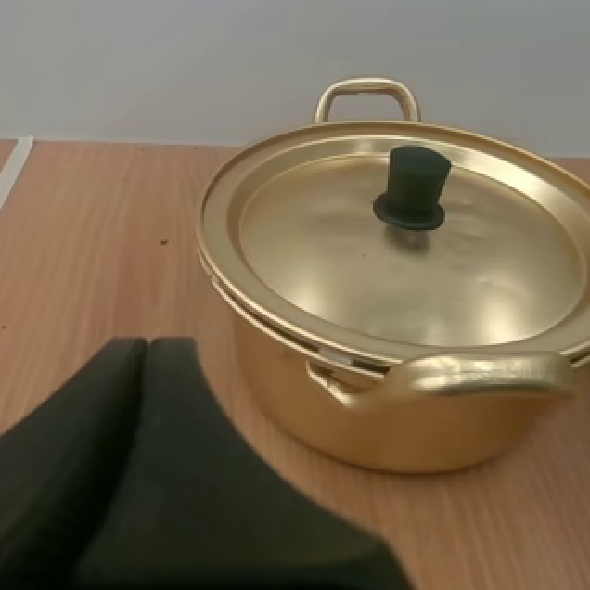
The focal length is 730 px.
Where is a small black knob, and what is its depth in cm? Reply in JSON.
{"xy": [412, 184], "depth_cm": 26.9}
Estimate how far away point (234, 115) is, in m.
0.487
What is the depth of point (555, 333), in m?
0.233
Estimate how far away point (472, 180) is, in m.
0.321
